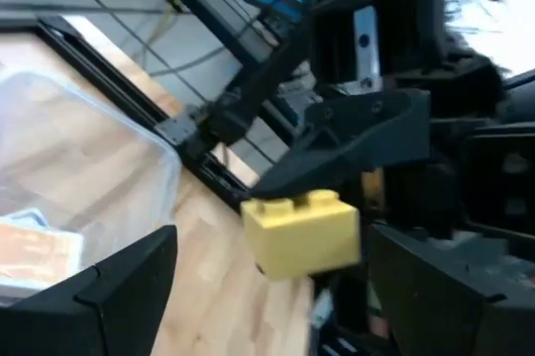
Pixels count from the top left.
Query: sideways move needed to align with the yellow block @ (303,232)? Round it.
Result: right by 1 centimetre
